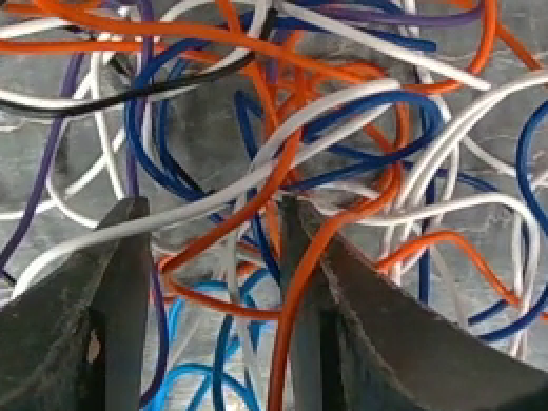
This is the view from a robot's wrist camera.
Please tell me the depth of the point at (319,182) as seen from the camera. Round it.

17 centimetres

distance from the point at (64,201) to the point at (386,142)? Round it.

7 centimetres

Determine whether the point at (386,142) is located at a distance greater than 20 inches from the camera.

no

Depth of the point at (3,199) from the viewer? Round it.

17 centimetres

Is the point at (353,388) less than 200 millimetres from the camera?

yes

